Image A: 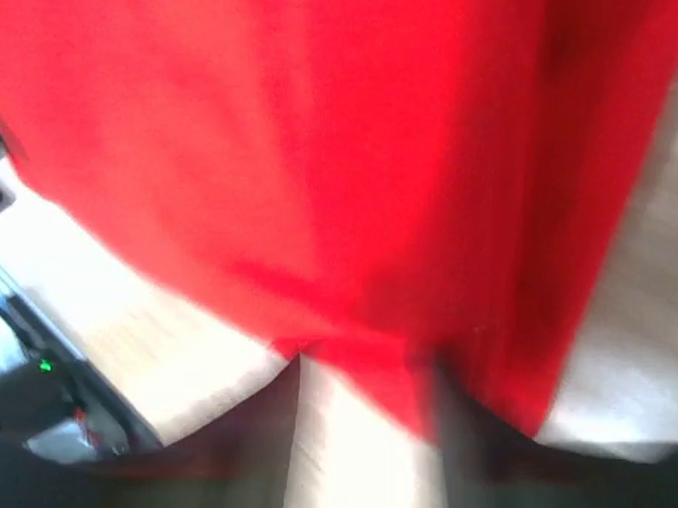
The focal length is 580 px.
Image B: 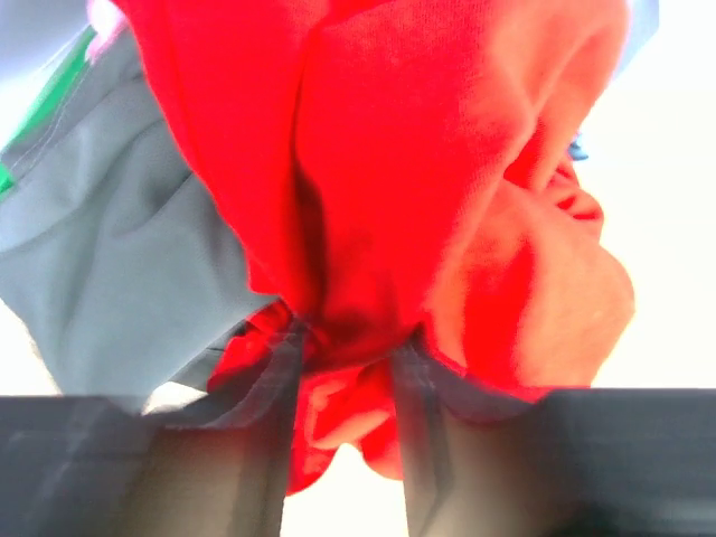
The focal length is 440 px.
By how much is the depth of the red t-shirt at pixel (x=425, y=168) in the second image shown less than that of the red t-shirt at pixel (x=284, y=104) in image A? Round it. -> 3 centimeters.
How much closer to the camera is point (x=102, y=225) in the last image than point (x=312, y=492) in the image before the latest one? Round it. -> 10 centimeters.
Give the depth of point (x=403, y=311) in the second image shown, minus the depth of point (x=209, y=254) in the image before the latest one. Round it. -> -7 centimeters.
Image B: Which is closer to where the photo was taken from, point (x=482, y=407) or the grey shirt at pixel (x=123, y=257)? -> Point (x=482, y=407).
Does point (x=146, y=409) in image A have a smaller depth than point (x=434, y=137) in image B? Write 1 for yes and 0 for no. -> 0
